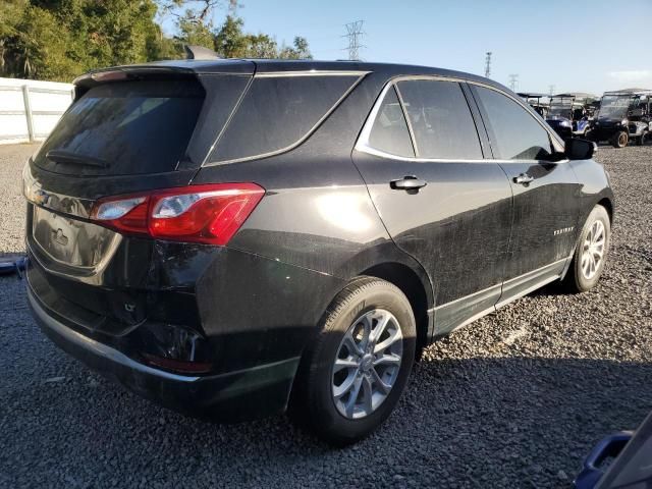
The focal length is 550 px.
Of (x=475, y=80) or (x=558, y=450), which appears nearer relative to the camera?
(x=558, y=450)

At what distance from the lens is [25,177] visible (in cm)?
285

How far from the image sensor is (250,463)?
2.58 metres

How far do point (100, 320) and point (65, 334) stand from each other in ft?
0.91

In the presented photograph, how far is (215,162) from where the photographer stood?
2.16m

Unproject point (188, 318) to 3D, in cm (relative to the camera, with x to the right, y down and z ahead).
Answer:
(-51, 27, 206)

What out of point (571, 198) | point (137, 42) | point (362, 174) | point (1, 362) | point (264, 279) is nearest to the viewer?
point (264, 279)

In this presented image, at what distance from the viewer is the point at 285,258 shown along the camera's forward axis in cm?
223

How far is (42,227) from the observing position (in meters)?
2.62

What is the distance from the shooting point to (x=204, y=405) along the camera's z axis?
2.15m

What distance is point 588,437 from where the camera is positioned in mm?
2744

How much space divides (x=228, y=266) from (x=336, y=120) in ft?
3.03

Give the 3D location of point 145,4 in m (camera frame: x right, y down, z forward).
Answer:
(-10.30, -13.66, 31.48)

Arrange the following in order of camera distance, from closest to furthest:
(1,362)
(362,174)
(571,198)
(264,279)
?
(264,279)
(362,174)
(1,362)
(571,198)

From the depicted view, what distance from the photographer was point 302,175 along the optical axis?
2.35 meters

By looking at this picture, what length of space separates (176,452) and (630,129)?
83.8 feet

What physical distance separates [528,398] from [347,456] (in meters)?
1.15

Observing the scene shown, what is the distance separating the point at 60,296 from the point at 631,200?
1009 centimetres

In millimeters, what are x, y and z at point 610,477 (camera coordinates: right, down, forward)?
(670, 548, 1301)

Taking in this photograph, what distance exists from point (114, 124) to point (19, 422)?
1626mm

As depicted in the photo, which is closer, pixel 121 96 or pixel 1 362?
pixel 121 96

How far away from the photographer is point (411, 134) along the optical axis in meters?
2.96

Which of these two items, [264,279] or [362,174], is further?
[362,174]
